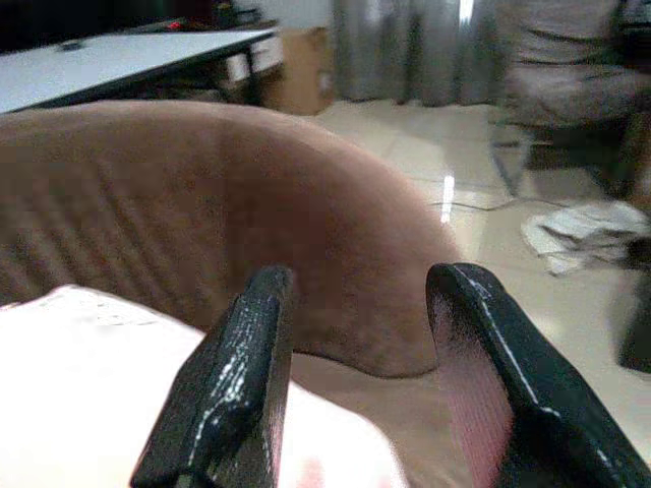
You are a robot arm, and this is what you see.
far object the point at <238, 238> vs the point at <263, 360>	point at <238, 238>
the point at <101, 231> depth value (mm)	478
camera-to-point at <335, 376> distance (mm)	526
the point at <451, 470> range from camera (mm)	418
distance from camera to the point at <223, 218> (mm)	507
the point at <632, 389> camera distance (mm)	854
